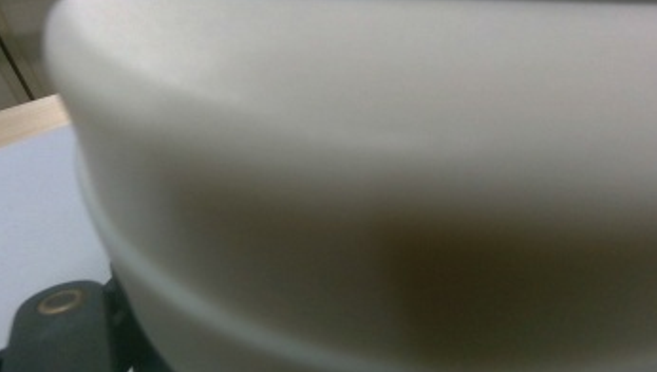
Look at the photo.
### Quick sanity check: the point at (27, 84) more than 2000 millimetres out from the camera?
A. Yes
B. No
B.

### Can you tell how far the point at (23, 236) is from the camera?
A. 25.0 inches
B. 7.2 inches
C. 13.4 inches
B.

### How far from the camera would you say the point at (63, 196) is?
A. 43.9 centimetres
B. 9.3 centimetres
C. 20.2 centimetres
C.

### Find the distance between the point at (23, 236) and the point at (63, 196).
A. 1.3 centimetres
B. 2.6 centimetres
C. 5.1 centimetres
B.

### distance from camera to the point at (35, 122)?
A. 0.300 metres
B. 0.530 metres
A.

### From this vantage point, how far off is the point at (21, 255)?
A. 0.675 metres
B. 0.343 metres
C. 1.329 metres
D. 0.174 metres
D.

